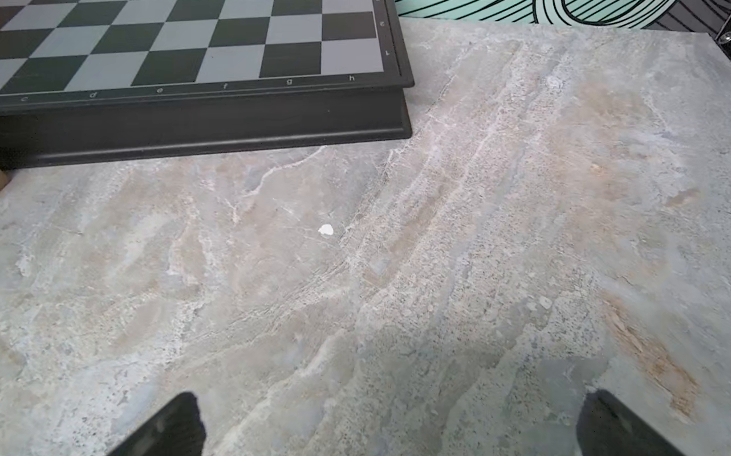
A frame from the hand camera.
**Question:** Do you think the spot at (615, 261) or the spot at (408, 383) is closer to the camera?
**Answer:** The spot at (408, 383).

**Question:** Of the spot at (589, 240) and the spot at (421, 159), which lies nearer to the camera?
**Answer:** The spot at (589, 240).

**Question:** Please compute the straight-line distance between the spot at (615, 261) and the spot at (421, 159). Measure in centimeters.
**Answer:** Around 12.1 centimeters.

**Question:** Which of these is closer to the viewer: the spot at (348, 156) or the spot at (379, 395)?
**Answer:** The spot at (379, 395).

**Question:** At what distance from the camera does the spot at (17, 91) appear in centimeters?
**Answer:** Around 24.1 centimeters.

**Question:** what's the real distance the spot at (348, 156) to the spot at (408, 383)
Measure in centimeters.
**Answer:** Around 13.4 centimeters.

**Question:** what's the real distance the spot at (379, 395) to the spot at (17, 91)
Measure in centimeters.
**Answer:** Around 27.3 centimeters.

